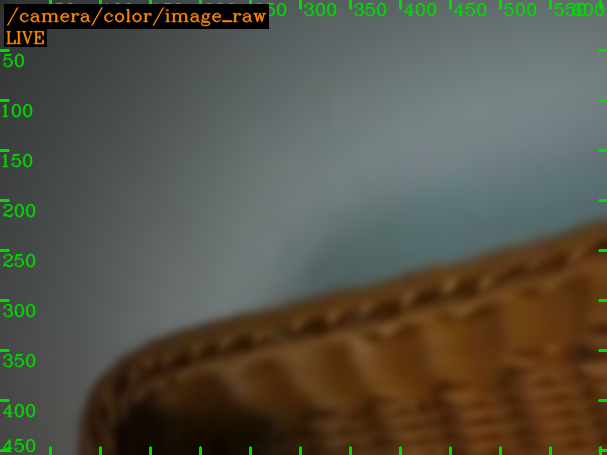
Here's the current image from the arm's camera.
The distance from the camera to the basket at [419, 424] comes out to 34.9cm.
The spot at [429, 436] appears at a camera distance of 34.9cm.
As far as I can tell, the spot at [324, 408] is 35.2cm from the camera.
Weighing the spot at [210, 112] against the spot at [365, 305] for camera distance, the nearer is the spot at [365, 305].
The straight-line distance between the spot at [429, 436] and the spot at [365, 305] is 7.4cm.
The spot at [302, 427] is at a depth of 35.4cm.
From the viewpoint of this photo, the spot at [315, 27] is 38.3cm away.
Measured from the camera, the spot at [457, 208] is 36.7cm away.
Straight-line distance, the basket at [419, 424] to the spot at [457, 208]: 7.9cm.
